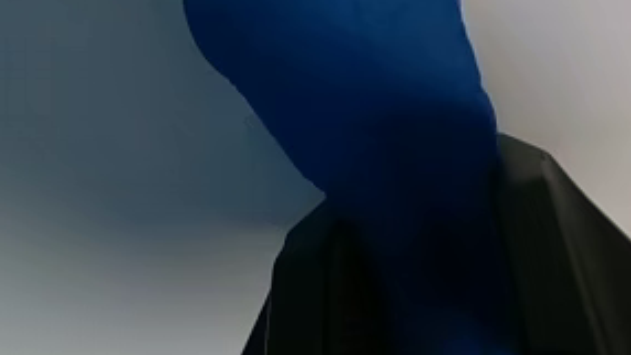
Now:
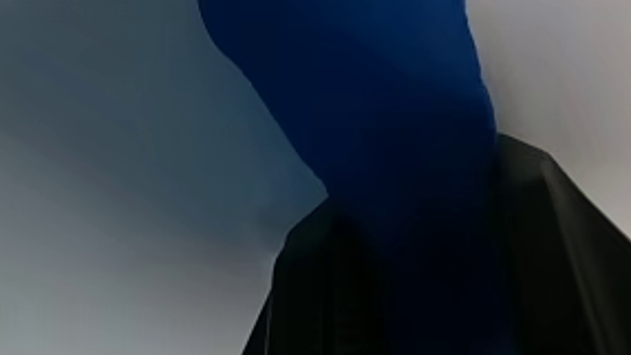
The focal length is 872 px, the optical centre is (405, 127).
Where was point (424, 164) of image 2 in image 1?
moved
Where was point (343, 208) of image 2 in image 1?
on the gripper
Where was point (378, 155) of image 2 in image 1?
moved
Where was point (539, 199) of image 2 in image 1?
on the gripper
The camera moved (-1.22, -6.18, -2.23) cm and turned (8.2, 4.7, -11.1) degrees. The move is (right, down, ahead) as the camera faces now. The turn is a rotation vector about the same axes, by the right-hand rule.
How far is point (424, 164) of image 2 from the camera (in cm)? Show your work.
Match in image 1: it moved, so can't triangulate
Estimated depth: about 12.2 cm
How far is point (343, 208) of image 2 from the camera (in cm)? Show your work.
Match in image 1: it moves with the camera, so can't triangulate
Estimated depth: about 12.3 cm
